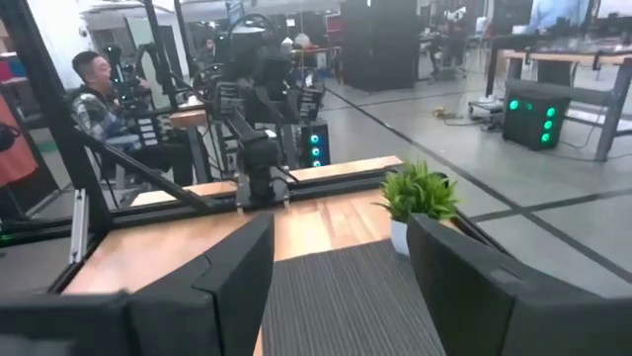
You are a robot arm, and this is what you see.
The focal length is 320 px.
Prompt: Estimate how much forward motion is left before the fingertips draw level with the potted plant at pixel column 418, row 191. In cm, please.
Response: Close to 35.3 centimeters.

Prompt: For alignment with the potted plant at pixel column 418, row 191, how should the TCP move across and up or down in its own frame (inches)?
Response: Move the gripper 5.6 inches to the right and 5.3 inches down.

